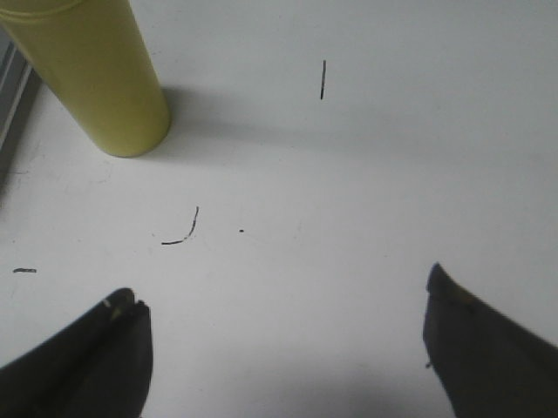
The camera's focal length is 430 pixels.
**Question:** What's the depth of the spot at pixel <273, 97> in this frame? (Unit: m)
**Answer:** I'd say 0.351 metres.

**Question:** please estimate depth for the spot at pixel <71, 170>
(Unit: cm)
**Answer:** Its depth is about 32.0 centimetres.

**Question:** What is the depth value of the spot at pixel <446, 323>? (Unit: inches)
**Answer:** Depth: 4.0 inches.

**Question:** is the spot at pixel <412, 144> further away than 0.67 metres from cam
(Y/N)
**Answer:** N

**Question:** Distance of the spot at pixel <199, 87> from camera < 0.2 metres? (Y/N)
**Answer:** N

